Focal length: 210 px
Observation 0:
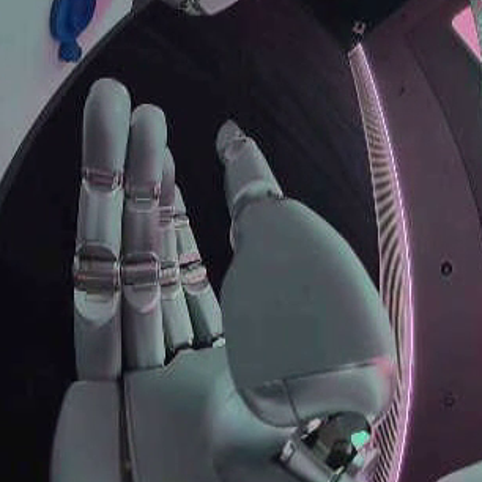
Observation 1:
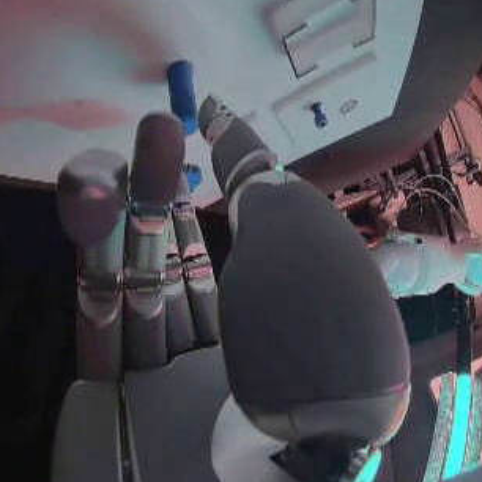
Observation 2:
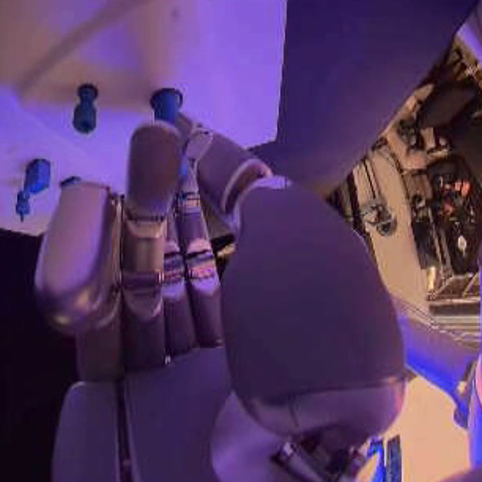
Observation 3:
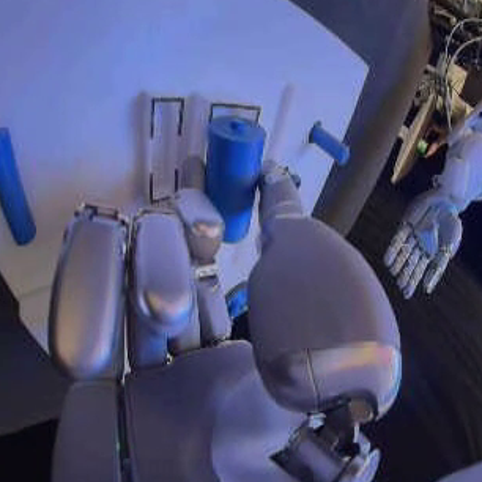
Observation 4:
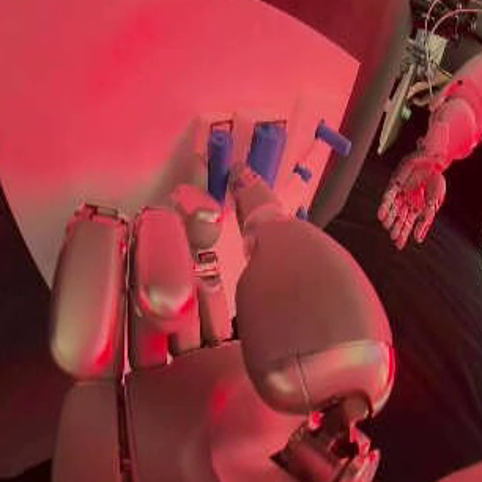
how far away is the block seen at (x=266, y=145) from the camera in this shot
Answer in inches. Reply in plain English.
Around 5.5 inches.
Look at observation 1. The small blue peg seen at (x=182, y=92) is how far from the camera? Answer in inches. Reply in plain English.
Approximately 4.3 inches.
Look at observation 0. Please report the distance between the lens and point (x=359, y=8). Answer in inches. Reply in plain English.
The camera is 56.3 inches from point (x=359, y=8).
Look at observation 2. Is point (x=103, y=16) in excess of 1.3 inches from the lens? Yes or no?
yes
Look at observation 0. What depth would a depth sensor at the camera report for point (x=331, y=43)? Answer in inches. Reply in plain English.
The camera is 60.7 inches from point (x=331, y=43).
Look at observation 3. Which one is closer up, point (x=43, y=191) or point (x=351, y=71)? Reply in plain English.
Point (x=43, y=191) is closest.
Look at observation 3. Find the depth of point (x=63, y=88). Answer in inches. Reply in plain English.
2.4 inches from the camera.
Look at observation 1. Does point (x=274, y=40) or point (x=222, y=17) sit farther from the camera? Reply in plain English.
Point (x=274, y=40) is more distant.
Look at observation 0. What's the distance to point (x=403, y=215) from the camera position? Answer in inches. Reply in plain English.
Approximately 47.2 inches.
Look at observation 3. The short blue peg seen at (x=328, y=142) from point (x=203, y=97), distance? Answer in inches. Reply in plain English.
Roughly 4.8 inches in a straight line.
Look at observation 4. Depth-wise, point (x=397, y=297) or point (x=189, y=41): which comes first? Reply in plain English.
Point (x=189, y=41) is nearer.
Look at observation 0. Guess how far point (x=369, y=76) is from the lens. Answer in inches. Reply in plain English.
Somewhere near 62.5 inches.
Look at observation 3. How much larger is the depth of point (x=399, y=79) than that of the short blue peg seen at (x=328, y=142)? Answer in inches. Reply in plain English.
About 3.8 inches.
